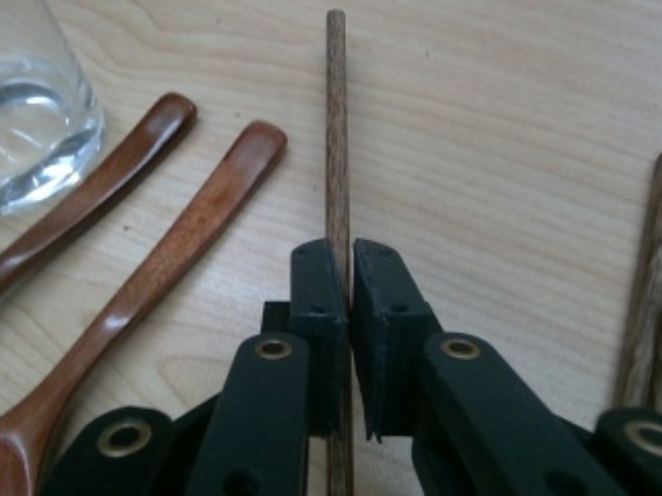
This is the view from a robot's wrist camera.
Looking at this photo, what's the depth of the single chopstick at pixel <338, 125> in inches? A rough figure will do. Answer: 5 inches
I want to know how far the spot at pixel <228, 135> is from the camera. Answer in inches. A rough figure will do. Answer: 6 inches
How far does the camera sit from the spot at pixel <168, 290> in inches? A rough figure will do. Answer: 5 inches
